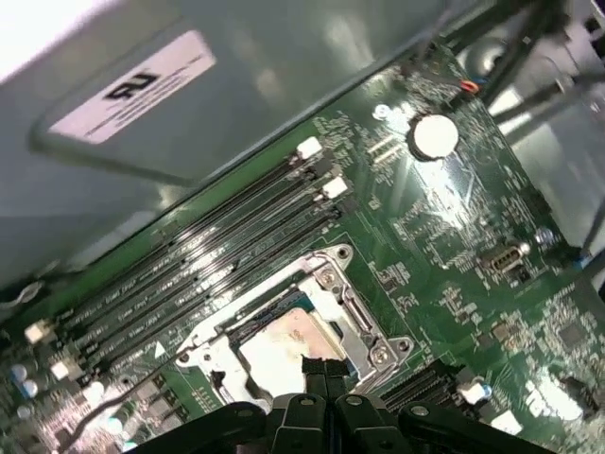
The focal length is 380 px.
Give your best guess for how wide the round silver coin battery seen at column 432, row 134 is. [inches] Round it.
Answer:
1in
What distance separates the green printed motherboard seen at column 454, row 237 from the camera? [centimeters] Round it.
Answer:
19cm
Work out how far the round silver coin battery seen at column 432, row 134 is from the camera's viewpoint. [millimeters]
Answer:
175mm
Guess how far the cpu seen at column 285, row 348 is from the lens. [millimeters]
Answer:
180mm
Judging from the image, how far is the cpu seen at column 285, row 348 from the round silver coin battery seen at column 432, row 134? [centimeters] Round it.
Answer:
12cm
